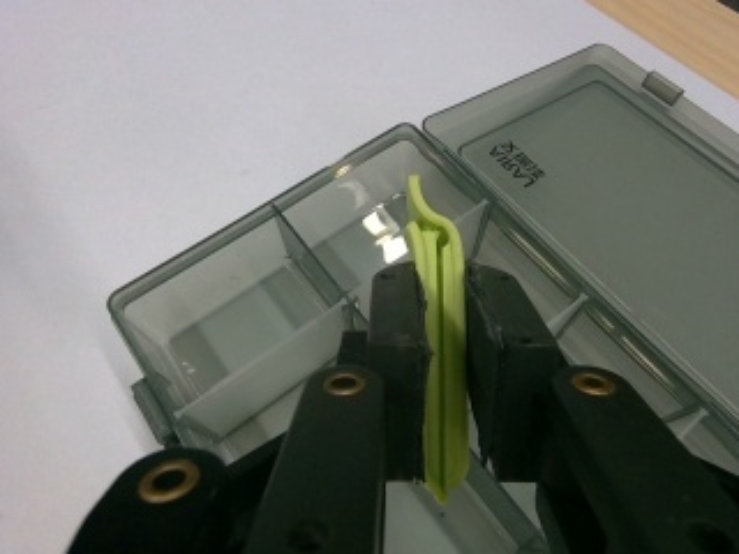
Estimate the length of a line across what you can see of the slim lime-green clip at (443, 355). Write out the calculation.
Actual size ≈ 4.8 cm
Opposite edges: (431, 209), (454, 485)
Size in the image = √((454 − 431)² + (485 − 209)²) = 277 px
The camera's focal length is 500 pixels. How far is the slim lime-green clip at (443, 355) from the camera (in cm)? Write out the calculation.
Distance from the camera = focal length × actual size ÷ size in the image = 500 × 4.8 ÷ 277 = 8.7 cm
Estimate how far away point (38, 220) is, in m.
0.229
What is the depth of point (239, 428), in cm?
18.6
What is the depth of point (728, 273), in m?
0.211
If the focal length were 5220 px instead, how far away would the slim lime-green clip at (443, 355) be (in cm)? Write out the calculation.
Distance from the camera = focal length × actual size ÷ size in the image = 5220 × 4.8 ÷ 277 = 90.5 cm
